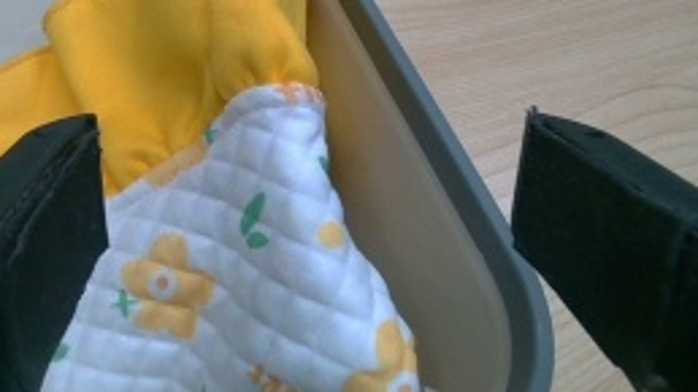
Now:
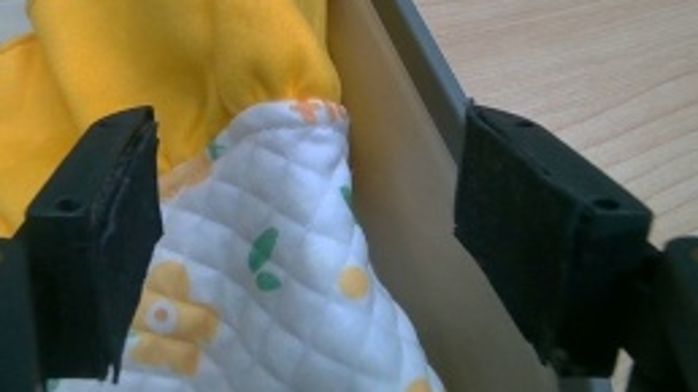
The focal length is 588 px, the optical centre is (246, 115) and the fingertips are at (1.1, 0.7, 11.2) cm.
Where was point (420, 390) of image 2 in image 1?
[390, 329]
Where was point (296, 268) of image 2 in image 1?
[281, 225]
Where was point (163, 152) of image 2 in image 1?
[164, 144]
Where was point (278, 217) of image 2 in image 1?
[266, 183]
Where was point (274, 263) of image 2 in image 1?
[262, 223]
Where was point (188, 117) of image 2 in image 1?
[186, 111]
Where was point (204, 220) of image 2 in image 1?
[201, 196]
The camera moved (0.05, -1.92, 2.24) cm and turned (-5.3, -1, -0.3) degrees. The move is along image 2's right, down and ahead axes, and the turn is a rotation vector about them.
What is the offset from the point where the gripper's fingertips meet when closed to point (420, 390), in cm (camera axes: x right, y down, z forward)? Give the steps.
Same point in image 1: (390, 329)
Lens distortion: small
Corrected for the turn = (390, 329) rotated by (5.3, 1, 0.3) degrees = (396, 271)
Parallax in y = 271 - 390 = -119 px
Pixels from centre = 271 - 115 = 156 px
Depth = (focal length * move down - pixels from centre * move ahead) / parallax = (588 * (-1.92) - 156 * 2.24) / (-119) = (-1128.96 - 349.44) / (-119) = -1478.4 / (-119) = 12.4 cm
Right of the camera = (x - centre x) * depth / focal length = (420 - 246) * 12.4 / 588 = 3.7 cm
Down from the camera = (y - centre y) * depth / focal length = (390 - 115) * 12.4 / 588 = 5.8 cm
From the fingertips = (right, down, depth) - fingertips = (3.7, 5.8, 12.4) - (1.1, 0.7, 11.2) = (2.6, 5.1, 1.2) cm
Would closing now pinch that exact spot? no
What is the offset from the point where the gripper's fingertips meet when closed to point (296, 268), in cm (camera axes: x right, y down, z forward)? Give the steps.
Same point in image 1: (281, 225)
Lens distortion: small
Corrected for the turn = (281, 225) rotated by (5.3, 1, 0.3) degrees = (290, 170)
Parallax in y = 170 - 268 = -98 px
Pixels from centre = 170 - 115 = 55 px
Depth = (focal length * move down - pixels from centre * move ahead) / parallax = (588 * (-1.92) - 55 * 2.24) / (-98) = (-1128.96 - 123.2) / (-98) = -1252.16 / (-98) = 12.8 cm
Right of the camera = (x - centre x) * depth / focal length = (296 - 246) * 12.8 / 588 = 1.1 cm
Down from the camera = (y - centre y) * depth / focal length = (268 - 115) * 12.8 / 588 = 3.3 cm
From the fingertips = (right, down, depth) - fingertips = (1.1, 3.3, 12.8) - (1.1, 0.7, 11.2) = (0.0, 2.6, 1.6) cm
Would closing now pinch that exact spot? no
